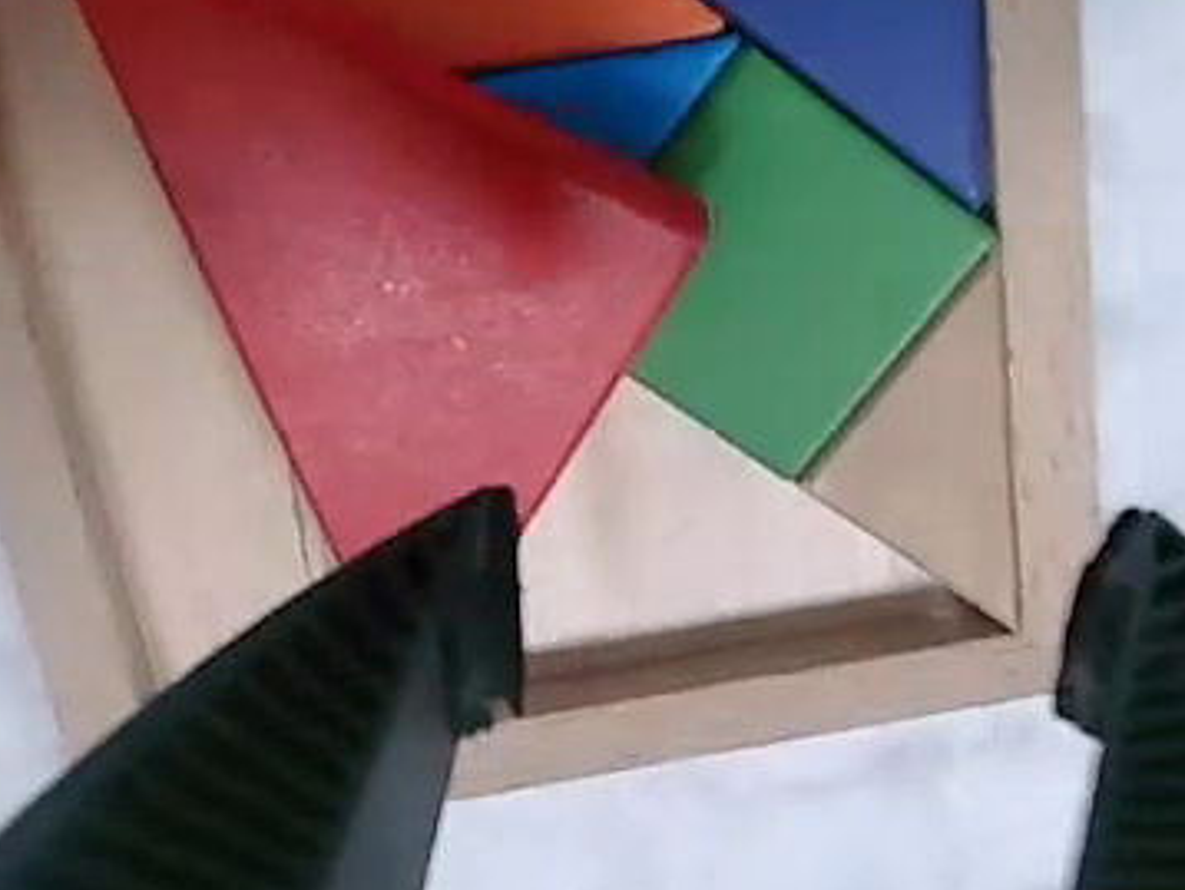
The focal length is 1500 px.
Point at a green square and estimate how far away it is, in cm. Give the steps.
Pixel: (839, 249)
Endpoints: (669, 397), (873, 137)
Apparent size = sqrt((873 - 669)^2 + (397 - 137)^2) = 330 px
Actual size: about 3.7 cm
Depth = focal length * actual size / apparent size = 1500 * 3.7 / 330 = 16.8 cm
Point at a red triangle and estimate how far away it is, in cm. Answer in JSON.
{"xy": [441, 276], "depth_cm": 15.5}
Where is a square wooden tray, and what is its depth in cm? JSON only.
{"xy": [153, 524], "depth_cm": 17.5}
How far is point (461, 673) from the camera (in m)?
0.118
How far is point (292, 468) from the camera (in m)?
0.164
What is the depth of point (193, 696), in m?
0.101
